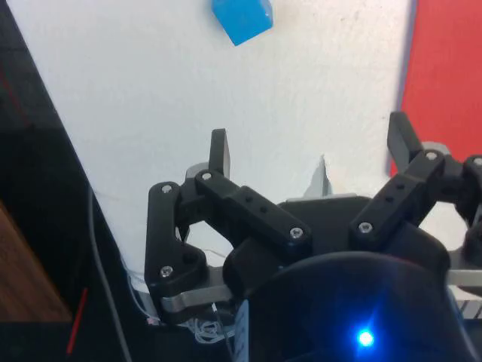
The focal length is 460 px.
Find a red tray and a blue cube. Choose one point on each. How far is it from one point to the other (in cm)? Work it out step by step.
Red tray: at (444, 68), depth ≈ 57.6 cm
Blue cube: at (241, 18), depth ≈ 48.8 cm
Offset in the image plane ≈ 25.5 cm
Depth offset = 57.6 - 48.8 = 8.8 cm
Straight-line distance = sqrt(offset in the image plane^2 + depth offset^2) = sqrt(25.5^2 + 8.8^2) = 27.0 cm
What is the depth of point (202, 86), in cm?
61.0
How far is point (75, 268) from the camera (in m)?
2.083
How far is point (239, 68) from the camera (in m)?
0.589
